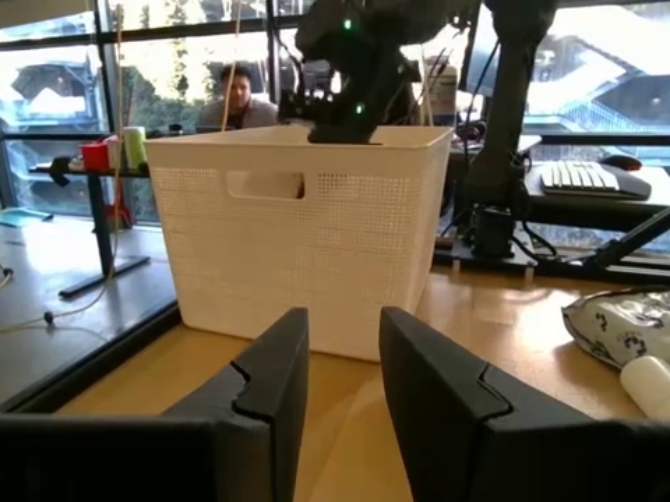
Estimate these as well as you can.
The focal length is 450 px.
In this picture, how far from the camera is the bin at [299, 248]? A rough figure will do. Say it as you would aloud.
forty-two centimetres
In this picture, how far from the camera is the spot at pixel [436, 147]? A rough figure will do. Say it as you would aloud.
forty centimetres
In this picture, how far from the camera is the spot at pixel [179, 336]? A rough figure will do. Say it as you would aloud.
fifty-one centimetres
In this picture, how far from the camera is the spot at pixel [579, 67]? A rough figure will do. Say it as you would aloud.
two hundred fifty-seven centimetres
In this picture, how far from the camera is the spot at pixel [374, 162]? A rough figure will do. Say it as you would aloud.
thirty-seven centimetres
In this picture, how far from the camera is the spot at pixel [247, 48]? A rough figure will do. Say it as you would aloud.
three hundred eighteen centimetres
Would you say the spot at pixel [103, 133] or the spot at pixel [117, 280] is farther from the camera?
the spot at pixel [103, 133]
